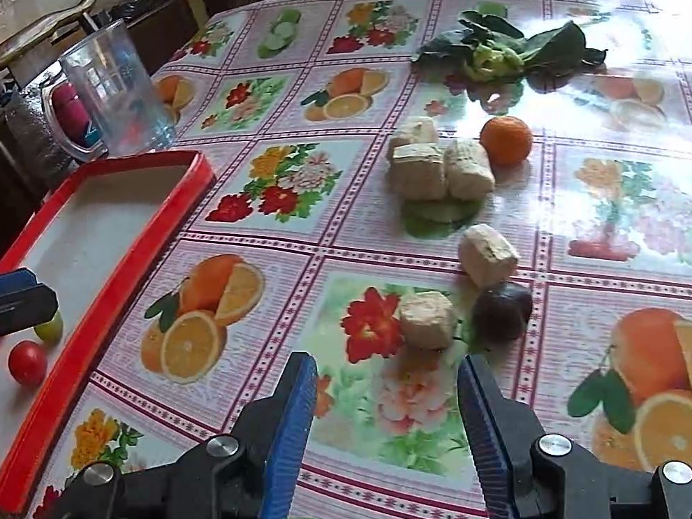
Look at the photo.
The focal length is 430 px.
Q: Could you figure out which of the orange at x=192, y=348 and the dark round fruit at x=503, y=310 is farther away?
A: the orange
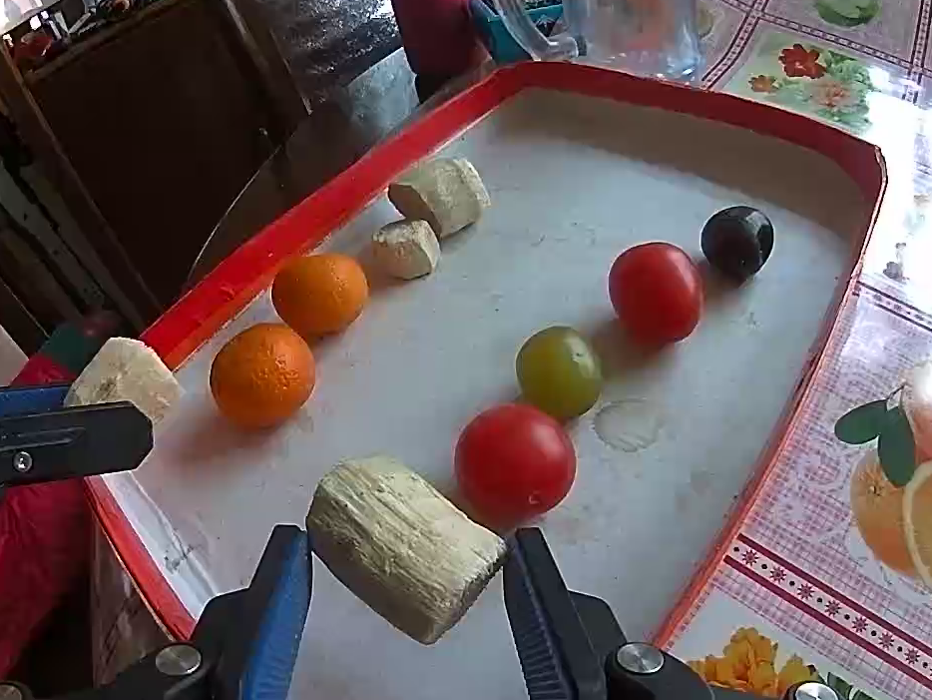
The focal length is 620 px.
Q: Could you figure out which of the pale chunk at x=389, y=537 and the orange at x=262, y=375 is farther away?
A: the orange
